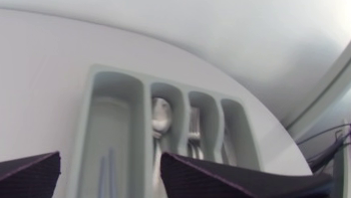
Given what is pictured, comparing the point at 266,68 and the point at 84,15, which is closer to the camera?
the point at 84,15

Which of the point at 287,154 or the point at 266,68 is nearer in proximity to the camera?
the point at 287,154

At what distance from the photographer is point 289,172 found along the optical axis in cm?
45.1

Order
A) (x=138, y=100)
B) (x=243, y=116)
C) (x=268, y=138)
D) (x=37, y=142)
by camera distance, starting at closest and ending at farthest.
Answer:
(x=37, y=142), (x=138, y=100), (x=243, y=116), (x=268, y=138)

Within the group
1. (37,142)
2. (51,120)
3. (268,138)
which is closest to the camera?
(37,142)

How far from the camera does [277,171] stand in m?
0.433

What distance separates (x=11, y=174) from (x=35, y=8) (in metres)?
0.533

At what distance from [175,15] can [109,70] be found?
0.930ft

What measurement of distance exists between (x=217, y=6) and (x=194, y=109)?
0.969 feet

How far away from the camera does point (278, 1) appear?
0.538m

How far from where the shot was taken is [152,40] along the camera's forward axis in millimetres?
537

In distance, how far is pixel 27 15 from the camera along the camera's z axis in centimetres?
41.3

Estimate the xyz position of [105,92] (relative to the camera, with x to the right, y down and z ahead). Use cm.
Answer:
(-10.9, -1.1, 34.1)

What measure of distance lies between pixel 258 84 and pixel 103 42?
1.795 ft

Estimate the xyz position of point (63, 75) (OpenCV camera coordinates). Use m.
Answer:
(-0.186, -0.040, 0.349)

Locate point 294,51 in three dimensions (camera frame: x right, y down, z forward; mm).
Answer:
(405, -149, 676)

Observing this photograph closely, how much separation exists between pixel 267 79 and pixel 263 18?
24.5cm

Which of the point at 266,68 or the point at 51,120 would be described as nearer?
the point at 51,120

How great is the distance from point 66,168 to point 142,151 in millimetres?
100

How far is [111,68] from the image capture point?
0.326 meters

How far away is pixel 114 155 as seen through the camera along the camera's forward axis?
0.979ft

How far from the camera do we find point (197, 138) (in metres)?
0.374

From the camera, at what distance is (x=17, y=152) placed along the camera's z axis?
0.763 feet
